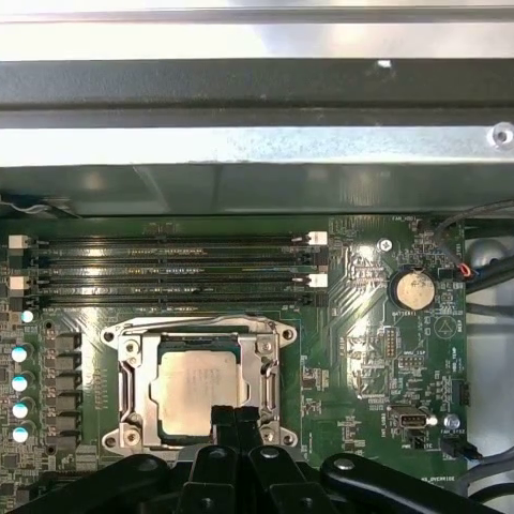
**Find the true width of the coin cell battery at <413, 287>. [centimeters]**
Maybe 2.4 cm.

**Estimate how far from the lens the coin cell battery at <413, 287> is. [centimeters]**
Approximately 22.0 cm.

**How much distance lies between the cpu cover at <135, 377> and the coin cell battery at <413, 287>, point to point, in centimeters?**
roughly 15.1 cm

